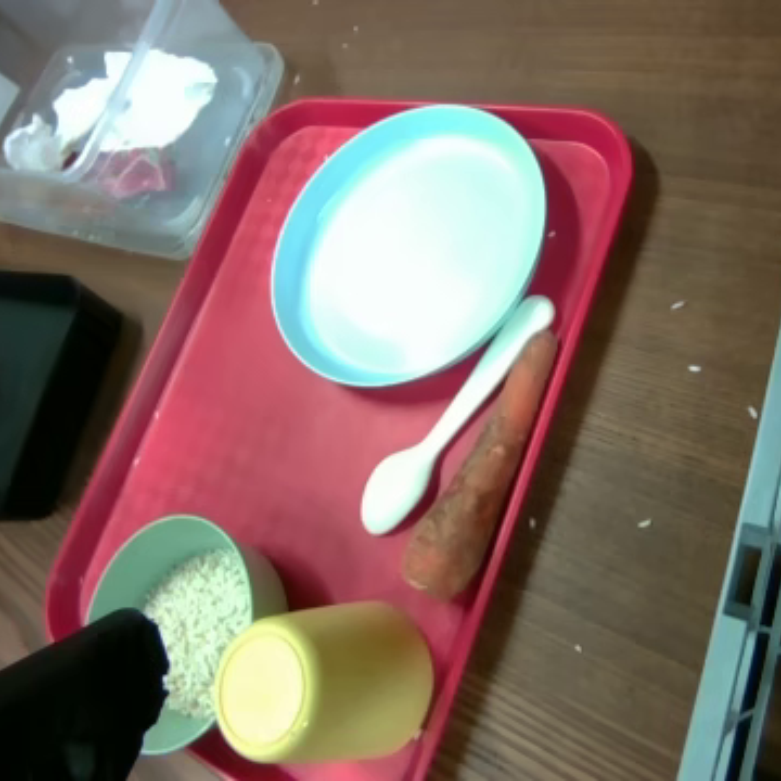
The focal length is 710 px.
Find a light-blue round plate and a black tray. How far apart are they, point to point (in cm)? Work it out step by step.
Light-blue round plate: at (406, 250), depth ≈ 43.7 cm
Black tray: at (27, 326), depth ≈ 57.8 cm
Offset across the image ≈ 33.3 cm
Depth offset = 57.8 - 43.7 = 14.1 cm
Straight-line distance = sqrt(offset across the image^2 + depth offset^2) = sqrt(33.3^2 + 14.1^2) = 36.2 cm
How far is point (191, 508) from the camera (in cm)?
44.6
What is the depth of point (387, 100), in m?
0.47
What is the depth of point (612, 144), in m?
0.39
